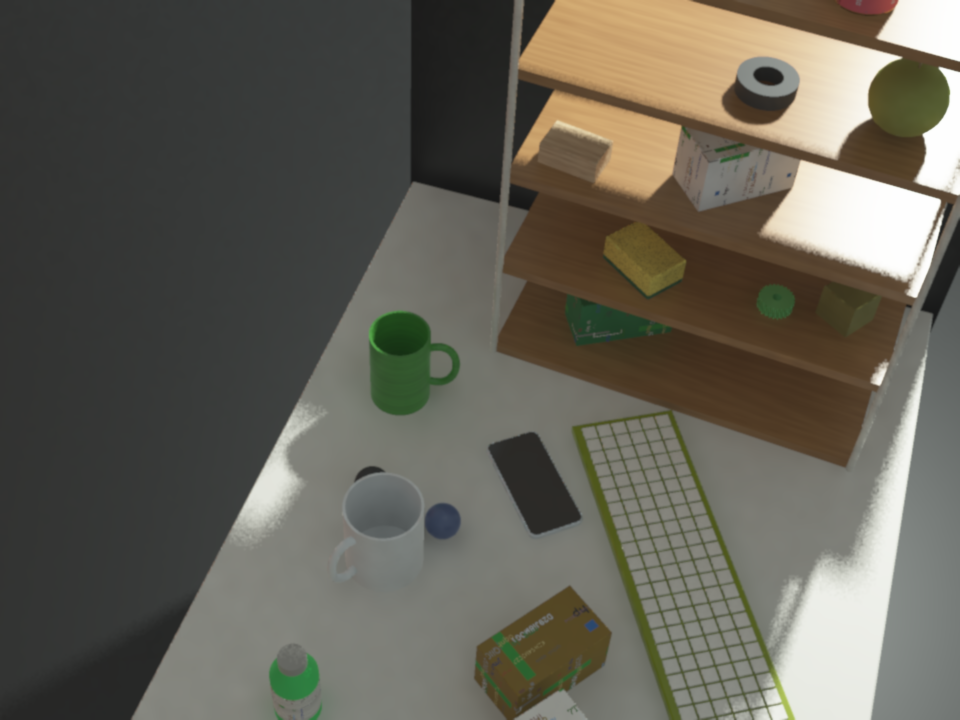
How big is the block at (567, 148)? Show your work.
Actual size ≈ 7.9 cm
Endpoints: (542, 139), (607, 163)
Size in pixels = √((607 - 542)² + (163 - 139)²) = 69 px
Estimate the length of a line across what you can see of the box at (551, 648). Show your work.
Actual size ≈ 14.5 cm
Endpoints: (485, 692), (599, 618)
Size in pixels = √((599 - 485)² + (692 - 618)²) = 136 px
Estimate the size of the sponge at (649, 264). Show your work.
Actual size ≈ 9.5 cm
Endpoints: (615, 232), (672, 286)
Size in pixels = √((672 - 615)² + (286 - 232)²) = 79 px
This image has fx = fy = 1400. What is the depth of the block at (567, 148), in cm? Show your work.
Distance = focal length · actual size / size in pixels = 1400 · 7.9 / 69 = 160.3 cm
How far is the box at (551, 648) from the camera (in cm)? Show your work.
Distance = focal length · actual size / size in pixels = 1400 · 14.5 / 136 = 149.3 cm
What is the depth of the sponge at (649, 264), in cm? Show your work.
Distance = focal length · actual size / size in pixels = 1400 · 9.5 / 79 = 168.4 cm
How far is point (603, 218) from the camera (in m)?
1.760
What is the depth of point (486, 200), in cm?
200.6
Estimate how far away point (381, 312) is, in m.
1.860
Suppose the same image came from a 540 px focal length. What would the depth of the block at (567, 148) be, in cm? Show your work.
Distance = focal length · actual size / size in pixels = 540 · 7.9 / 69 = 61.8 cm
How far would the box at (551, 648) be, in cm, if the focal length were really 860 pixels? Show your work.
Distance = focal length · actual size / size in pixels = 860 · 14.5 / 136 = 91.7 cm
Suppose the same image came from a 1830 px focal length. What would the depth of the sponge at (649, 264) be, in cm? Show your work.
Distance = focal length · actual size / size in pixels = 1830 · 9.5 / 79 = 220.1 cm
